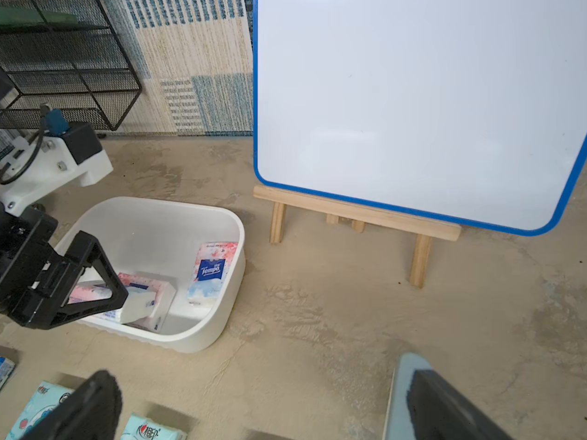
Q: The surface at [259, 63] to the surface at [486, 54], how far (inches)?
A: roughly 8.2 in
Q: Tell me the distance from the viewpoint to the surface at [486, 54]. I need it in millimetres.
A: 267 mm or so.
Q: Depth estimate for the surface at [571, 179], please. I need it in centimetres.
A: It's about 28.1 cm away.
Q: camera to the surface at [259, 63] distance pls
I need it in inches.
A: 13.2 in from the camera.
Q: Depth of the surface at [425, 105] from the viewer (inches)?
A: About 11.6 in from the camera.
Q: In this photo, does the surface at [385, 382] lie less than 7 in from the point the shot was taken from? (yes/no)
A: No
